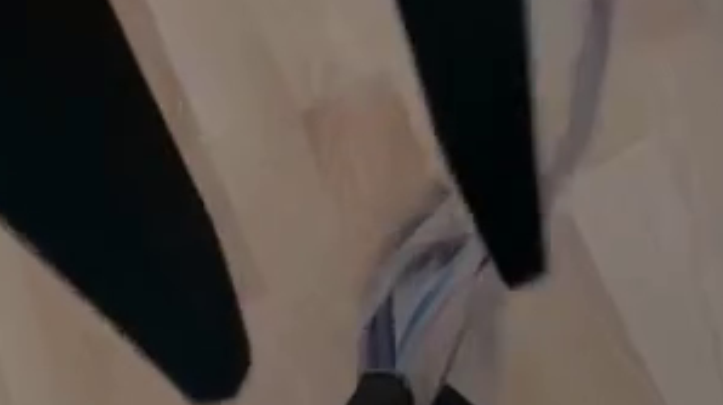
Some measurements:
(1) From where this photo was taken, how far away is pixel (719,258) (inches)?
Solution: Roughly 12.2 inches
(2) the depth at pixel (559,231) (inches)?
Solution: Roughly 12.7 inches
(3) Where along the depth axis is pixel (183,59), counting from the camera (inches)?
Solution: Roughly 14.3 inches
